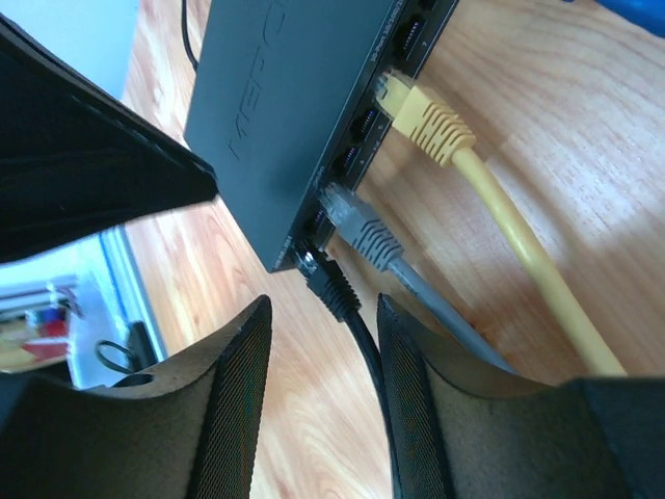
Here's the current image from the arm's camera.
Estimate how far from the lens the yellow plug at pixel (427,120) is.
about 11.0 centimetres
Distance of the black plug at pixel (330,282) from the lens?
about 15.0 centimetres
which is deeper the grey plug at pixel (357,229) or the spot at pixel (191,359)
the grey plug at pixel (357,229)
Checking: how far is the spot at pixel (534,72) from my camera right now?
about 10.4 centimetres
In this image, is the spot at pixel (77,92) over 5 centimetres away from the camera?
yes
